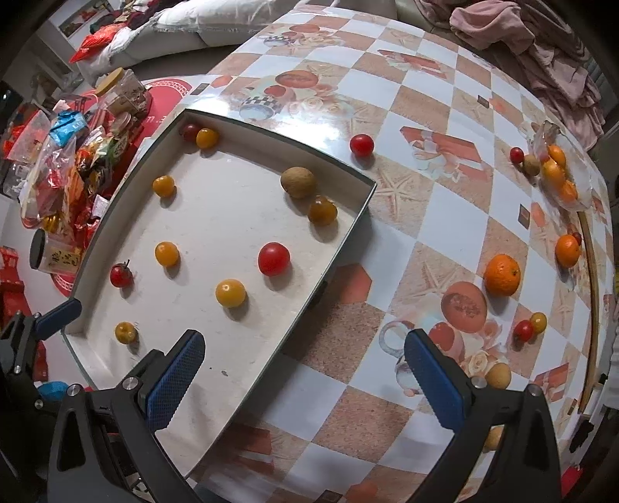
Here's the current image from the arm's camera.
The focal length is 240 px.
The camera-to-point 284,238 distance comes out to 184 millimetres.
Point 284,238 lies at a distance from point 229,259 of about 47 millimetres.
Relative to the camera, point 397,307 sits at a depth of 171 millimetres.
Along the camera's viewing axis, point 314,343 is 172 millimetres out.
